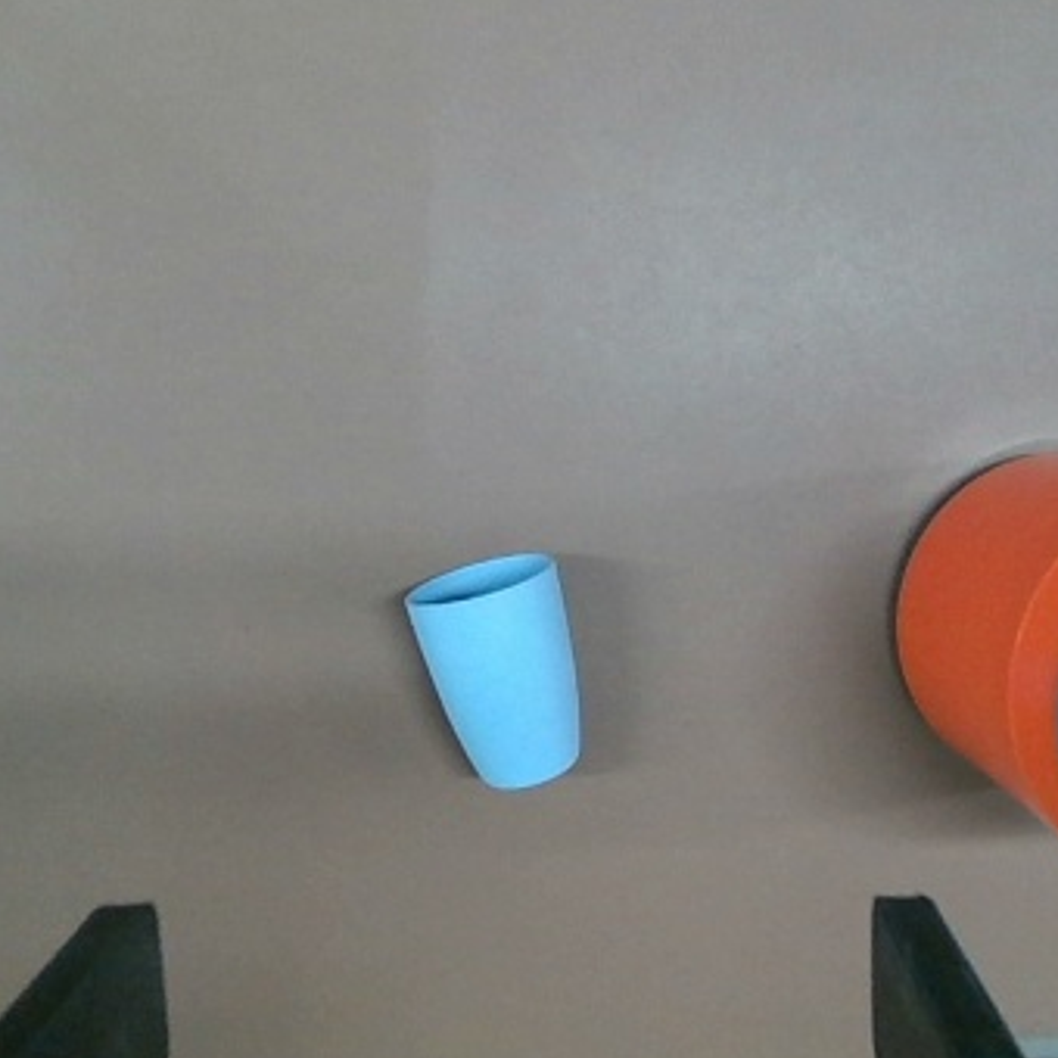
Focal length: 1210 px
**Question:** What's the actual width across the light blue cup (centimetres)?
**Answer:** 6.9

**Question:** wondering how long the light blue cup is
(Unit: centimetres)
**Answer:** 12.0

